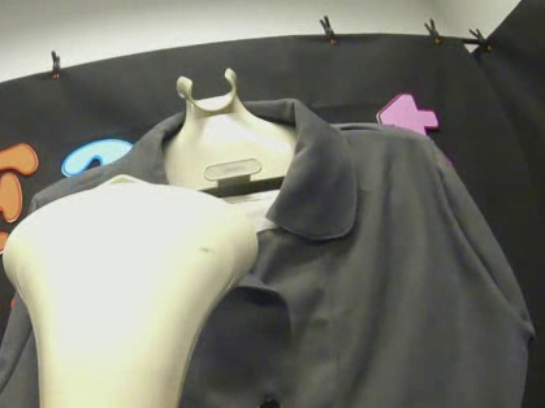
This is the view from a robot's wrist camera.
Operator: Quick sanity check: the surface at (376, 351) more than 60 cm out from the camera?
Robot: No
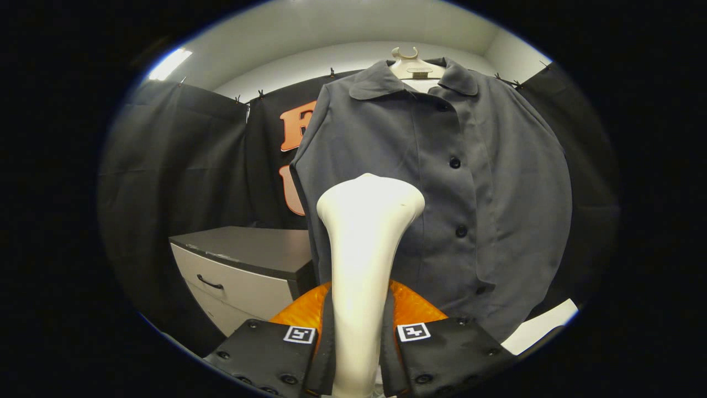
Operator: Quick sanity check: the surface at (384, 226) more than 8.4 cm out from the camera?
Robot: Yes
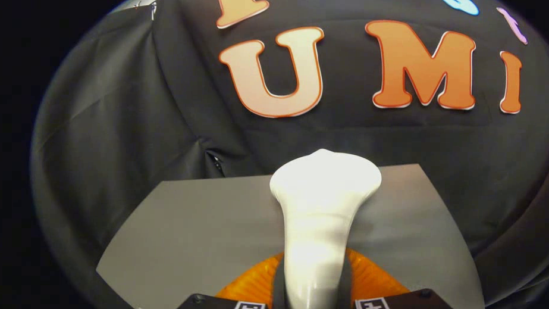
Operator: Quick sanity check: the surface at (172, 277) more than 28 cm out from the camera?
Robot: No
